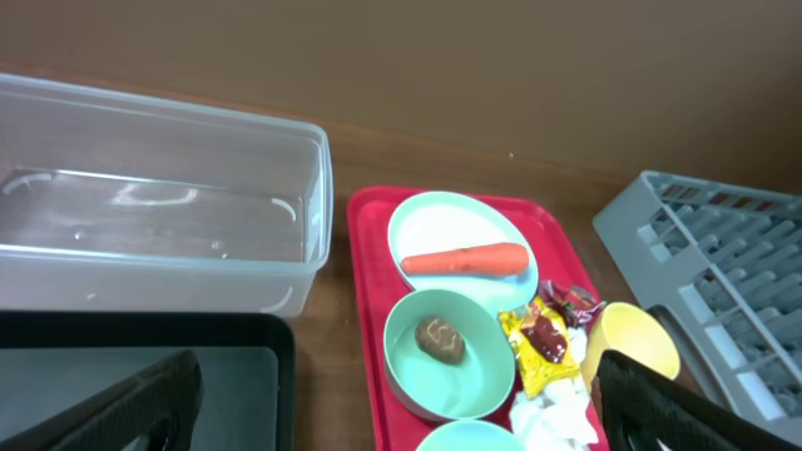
Operator: Would pulling the yellow wrapper at pixel (541,371) to the right bring it closer to the centre of the photo?
A. yes
B. no
Robot: B
Operator: Would nudging the camera leftward bring the yellow wrapper at pixel (541,371) closer to the middle of the view?
A. no
B. yes
Robot: A
